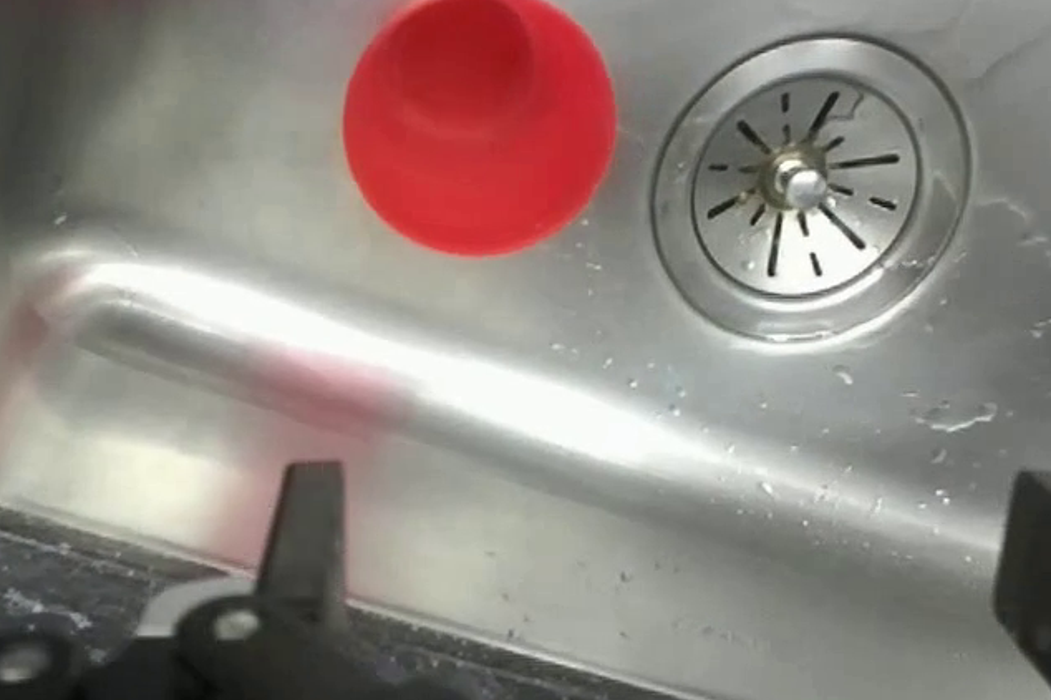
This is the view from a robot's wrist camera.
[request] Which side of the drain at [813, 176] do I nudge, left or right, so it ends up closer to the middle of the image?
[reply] Right.
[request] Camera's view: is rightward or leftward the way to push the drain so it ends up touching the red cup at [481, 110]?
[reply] Leftward.
